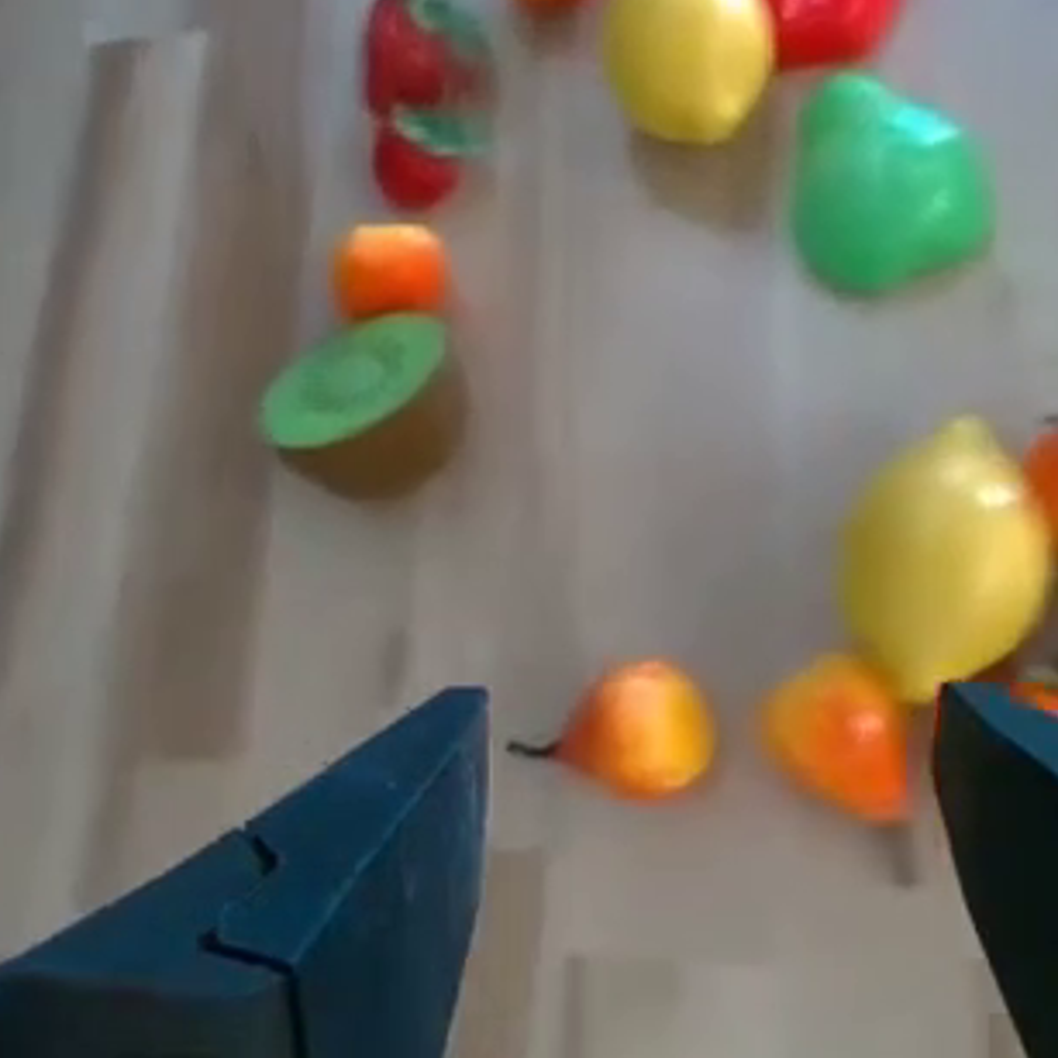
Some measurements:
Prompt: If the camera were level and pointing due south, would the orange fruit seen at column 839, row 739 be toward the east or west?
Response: West.

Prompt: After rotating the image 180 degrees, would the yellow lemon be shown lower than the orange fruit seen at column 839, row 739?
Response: Yes.

